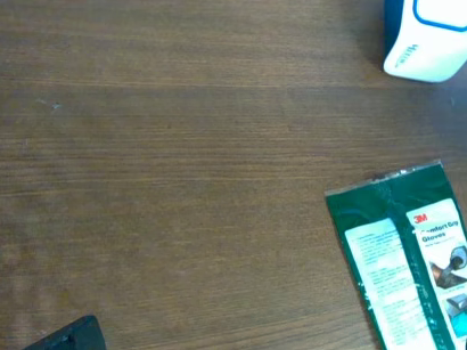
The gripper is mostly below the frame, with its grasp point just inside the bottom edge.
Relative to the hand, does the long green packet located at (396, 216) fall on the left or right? Right, no doubt.
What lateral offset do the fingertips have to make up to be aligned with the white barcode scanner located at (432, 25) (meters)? Around 0.15 m to the right.
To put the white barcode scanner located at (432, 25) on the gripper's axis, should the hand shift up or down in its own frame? Move the gripper up.
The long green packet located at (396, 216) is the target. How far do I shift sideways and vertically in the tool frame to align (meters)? Move the gripper 0.11 m to the right and 0.11 m down.
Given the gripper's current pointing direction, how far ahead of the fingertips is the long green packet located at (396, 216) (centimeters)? It's 27 cm.
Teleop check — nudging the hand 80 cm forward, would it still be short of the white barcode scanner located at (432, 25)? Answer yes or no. no
